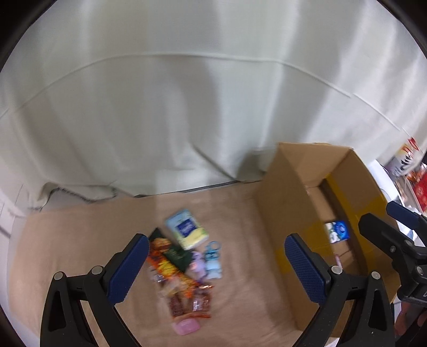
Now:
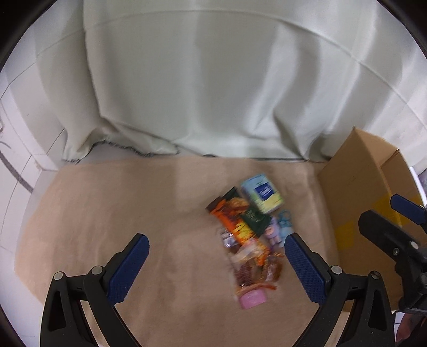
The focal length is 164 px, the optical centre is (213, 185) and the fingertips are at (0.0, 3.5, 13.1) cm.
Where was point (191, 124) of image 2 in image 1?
[120, 168]
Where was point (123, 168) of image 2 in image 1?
[74, 214]
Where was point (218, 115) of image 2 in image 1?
[140, 156]
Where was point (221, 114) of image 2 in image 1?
[142, 155]
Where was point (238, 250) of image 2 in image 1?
[163, 285]
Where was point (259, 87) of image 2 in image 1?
[165, 123]
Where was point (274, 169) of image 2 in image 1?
[204, 199]
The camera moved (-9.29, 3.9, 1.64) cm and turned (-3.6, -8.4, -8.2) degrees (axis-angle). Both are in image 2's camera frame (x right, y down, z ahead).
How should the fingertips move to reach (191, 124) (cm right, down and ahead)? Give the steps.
Match in image 1: (120, 168)
Lens distortion: too large to triangulate
Depth ≈ 30.0 cm
Right of the camera ≈ -4.3 cm
Down from the camera ≈ -11.7 cm
From the fingertips = (right, down, depth) - fingertips = (-4.3, -11.7, 30.0) - (0.0, 3.5, 13.1) = (-4.3, -15.2, 16.9) cm
Between the fingers? no
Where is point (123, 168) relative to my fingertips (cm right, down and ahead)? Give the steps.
Match in image 1: (74, 214)
Lens distortion: too large to triangulate
Depth ≈ 27.6 cm
Right of the camera ≈ -16.9 cm
Down from the camera ≈ -3.3 cm
From the fingertips = (right, down, depth) - fingertips = (-16.9, -3.3, 27.6) - (0.0, 3.5, 13.1) = (-16.9, -6.8, 14.5) cm
Between the fingers? no
